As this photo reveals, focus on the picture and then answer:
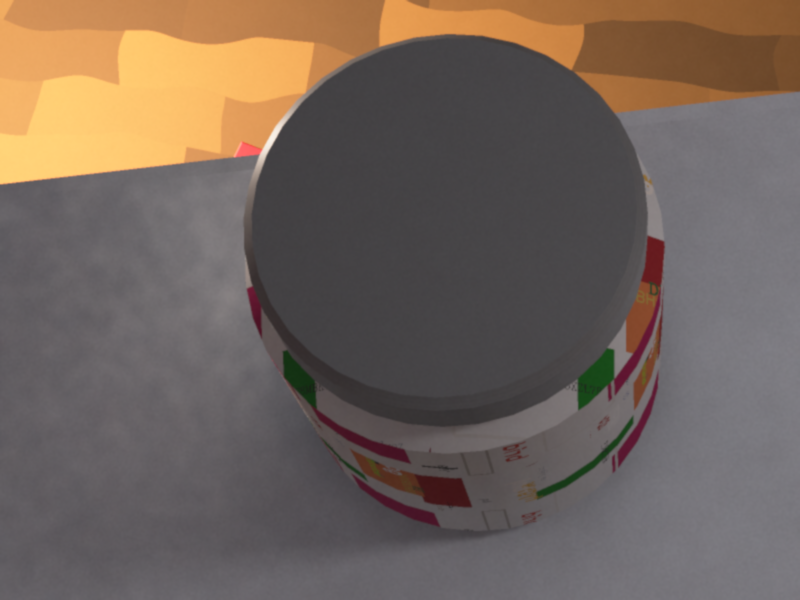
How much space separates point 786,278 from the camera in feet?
1.437

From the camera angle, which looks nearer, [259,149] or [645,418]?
[645,418]

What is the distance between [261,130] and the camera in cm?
98.0

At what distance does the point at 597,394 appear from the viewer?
0.356 meters

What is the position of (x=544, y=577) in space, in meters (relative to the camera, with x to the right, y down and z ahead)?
(0.033, 0.064, 0.421)

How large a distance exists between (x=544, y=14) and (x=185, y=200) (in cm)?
54.9

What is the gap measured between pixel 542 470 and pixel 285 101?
0.626 metres

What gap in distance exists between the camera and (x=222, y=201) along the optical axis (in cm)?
46.3

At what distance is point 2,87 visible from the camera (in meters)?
1.008

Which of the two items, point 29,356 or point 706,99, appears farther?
point 706,99

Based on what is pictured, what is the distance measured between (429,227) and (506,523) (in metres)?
0.093

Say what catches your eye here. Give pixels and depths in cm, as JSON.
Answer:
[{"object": "jar", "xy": [460, 278], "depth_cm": 34.6}]

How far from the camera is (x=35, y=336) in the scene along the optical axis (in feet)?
1.499

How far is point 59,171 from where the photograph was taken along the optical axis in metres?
0.986

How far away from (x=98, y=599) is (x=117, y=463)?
0.108 ft

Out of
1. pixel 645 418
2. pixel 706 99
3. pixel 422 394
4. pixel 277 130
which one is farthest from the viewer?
pixel 706 99

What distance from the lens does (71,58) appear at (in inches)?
39.72

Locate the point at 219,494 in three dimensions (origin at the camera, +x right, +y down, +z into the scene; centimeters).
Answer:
(-4.3, 4.6, 43.7)
